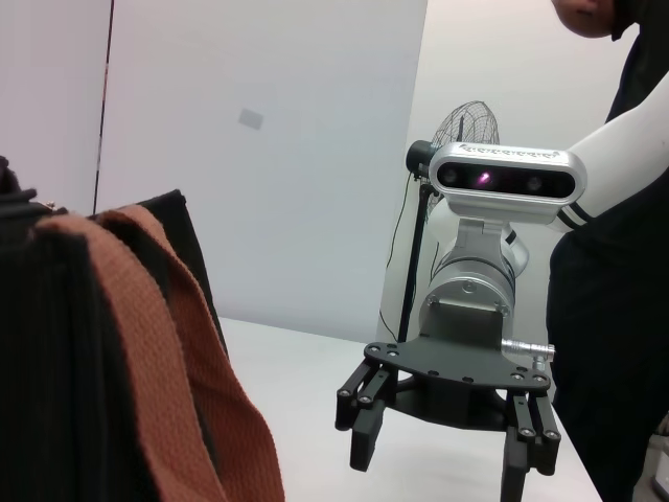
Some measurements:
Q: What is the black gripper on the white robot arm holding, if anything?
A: Nothing
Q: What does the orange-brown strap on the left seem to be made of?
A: Woven fabric
Q: Quick one: point (390, 292) or the fan @ (465, 126), which is farther out from the camera? Use a full sentence.
A: Checking the fan @ (465, 126) against point (390, 292), the farther from the camera turns out to be point (390, 292).
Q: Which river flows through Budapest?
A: The Danube
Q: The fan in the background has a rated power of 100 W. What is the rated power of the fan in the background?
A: The fan is rated at 100 W.
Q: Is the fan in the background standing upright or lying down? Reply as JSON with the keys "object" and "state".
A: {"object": "fan", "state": "upright"}
